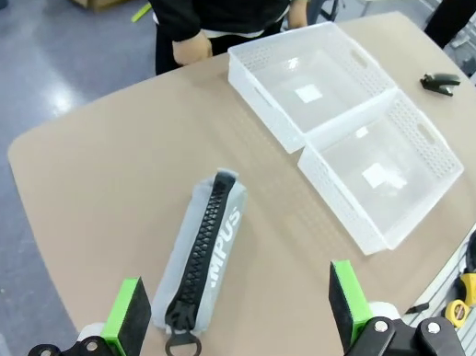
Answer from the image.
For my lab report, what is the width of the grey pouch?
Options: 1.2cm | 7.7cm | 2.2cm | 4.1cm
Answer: 7.7cm
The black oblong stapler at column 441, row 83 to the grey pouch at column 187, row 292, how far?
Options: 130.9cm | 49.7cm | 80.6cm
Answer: 80.6cm
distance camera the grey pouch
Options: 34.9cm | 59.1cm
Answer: 34.9cm
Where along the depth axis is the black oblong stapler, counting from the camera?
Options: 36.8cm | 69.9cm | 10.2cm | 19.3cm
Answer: 69.9cm
